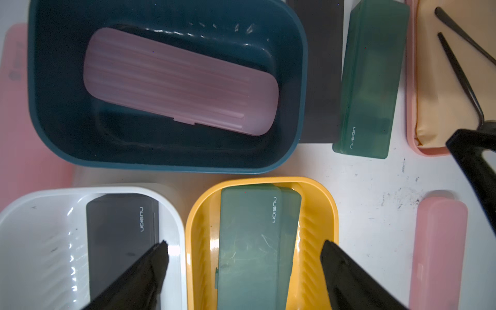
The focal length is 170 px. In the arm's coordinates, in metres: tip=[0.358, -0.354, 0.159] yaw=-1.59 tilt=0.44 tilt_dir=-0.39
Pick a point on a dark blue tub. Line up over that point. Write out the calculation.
Dark blue tub: pixel (166, 168)
Where the gripper would land: (230, 196)
Offset right in the picture ≈ -0.061 m
Offset up in the picture ≈ 0.032 m
Picture right, in the arm's axes = (cos(yaw), sin(yaw)) = (cos(-1.59), sin(-1.59)) = (-0.019, -1.000)
Picture up, in the arm's axes = (-sin(yaw), cos(yaw)) = (1.000, -0.019)
Move = offset right × picture right + offset up × picture up = -0.061 × (-0.019, -1.000) + 0.032 × (1.000, -0.019) = (0.033, 0.060) m
Target = tip + move = (0.358, -0.354) + (0.033, 0.060) = (0.391, -0.294) m
Distance to move = √(0.033² + 0.060²) = 0.068 m
Already lined up (within 0.02 m)? 0.068 ≥ 0.02, so no
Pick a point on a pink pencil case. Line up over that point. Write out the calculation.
Pink pencil case: pixel (179, 80)
Where the gripper would land: (230, 196)
Offset right in the picture ≈ -0.054 m
Offset up in the picture ≈ 0.121 m
Picture right, in the arm's axes = (cos(yaw), sin(yaw)) = (cos(-1.59), sin(-1.59)) = (-0.019, -1.000)
Picture up, in the arm's axes = (-sin(yaw), cos(yaw)) = (1.000, -0.019)
Move = offset right × picture right + offset up × picture up = -0.054 × (-0.019, -1.000) + 0.121 × (1.000, -0.019) = (0.122, 0.052) m
Target = tip + move = (0.358, -0.354) + (0.122, 0.052) = (0.480, -0.302) m
Distance to move = √(0.122² + 0.052²) = 0.133 m
Already lined up (within 0.02 m)? 0.133 ≥ 0.02, so no
